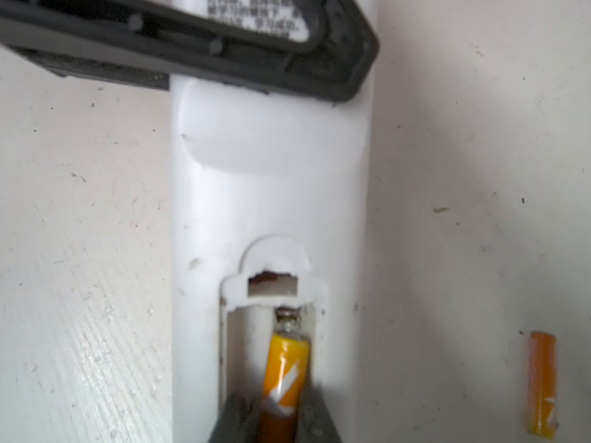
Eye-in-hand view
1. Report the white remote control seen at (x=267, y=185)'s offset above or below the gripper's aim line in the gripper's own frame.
Up: 50 mm.
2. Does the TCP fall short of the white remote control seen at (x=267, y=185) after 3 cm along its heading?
No.
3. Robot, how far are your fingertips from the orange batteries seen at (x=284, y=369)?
13 mm.
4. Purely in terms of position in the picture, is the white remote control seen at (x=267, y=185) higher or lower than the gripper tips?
Higher.
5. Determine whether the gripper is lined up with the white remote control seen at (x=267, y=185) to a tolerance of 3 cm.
No.
